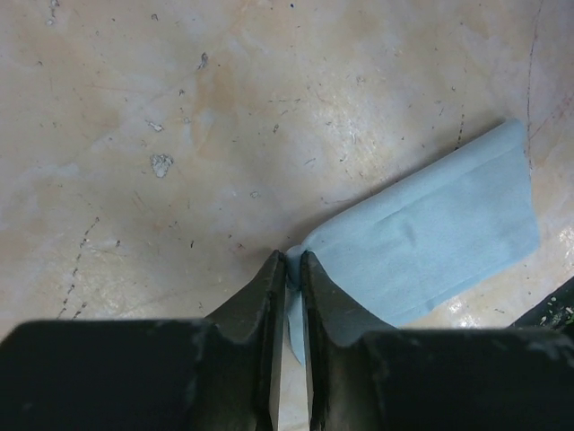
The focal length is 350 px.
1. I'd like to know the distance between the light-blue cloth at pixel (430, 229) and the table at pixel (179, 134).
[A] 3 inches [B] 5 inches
B
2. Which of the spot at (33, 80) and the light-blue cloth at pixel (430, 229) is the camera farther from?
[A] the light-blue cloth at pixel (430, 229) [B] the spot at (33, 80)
A
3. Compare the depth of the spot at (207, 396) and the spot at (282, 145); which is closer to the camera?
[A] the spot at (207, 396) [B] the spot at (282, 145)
A
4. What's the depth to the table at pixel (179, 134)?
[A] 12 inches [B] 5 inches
B
